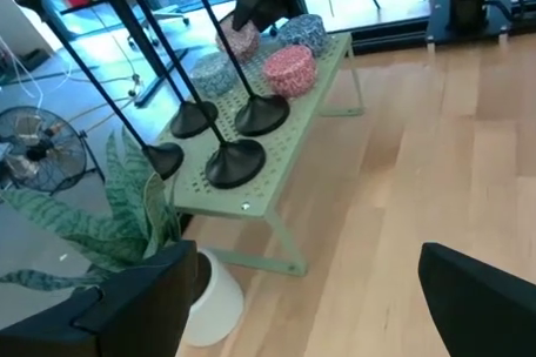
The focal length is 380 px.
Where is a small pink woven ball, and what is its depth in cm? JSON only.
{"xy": [289, 64], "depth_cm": 44.3}
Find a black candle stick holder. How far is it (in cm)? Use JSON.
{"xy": [261, 116], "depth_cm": 44.1}
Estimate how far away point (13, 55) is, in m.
4.001
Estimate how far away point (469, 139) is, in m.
0.505
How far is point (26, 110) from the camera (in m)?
2.220
